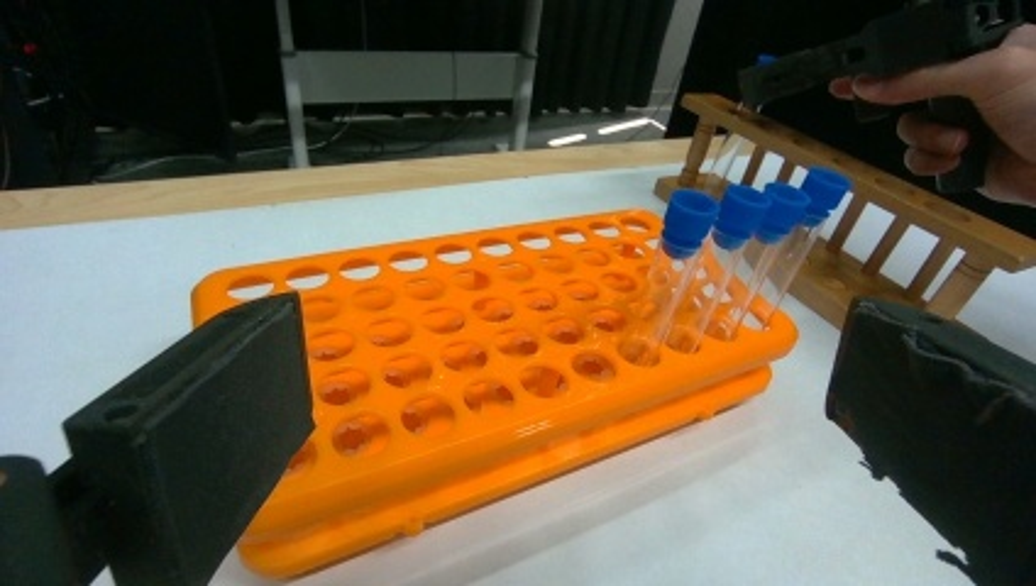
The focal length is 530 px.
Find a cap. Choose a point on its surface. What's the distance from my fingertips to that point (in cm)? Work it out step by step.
Where the fingertips would meet: at (563, 329), depth: about 11.4 cm
Cap: at (692, 211), depth: about 16.9 cm
Forward = object depth - fingertip depth = 16.9 - 11.4 = 5.5 cm
Right of the fingertips: about 4.6 cm
Down from the fingertips: about -3.4 cm
Distance = sqrt(forward^2 + right^2 + down^2) = sqrt(5.5^2 + 4.6^2 + (-3.4)^2) = 7.9 cm
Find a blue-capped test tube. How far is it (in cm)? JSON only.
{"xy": [746, 201], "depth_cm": 18.8}
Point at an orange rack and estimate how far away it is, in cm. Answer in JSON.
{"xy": [480, 394], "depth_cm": 19.4}
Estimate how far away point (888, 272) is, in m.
0.398
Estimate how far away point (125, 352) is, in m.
0.245
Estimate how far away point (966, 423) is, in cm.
6.4
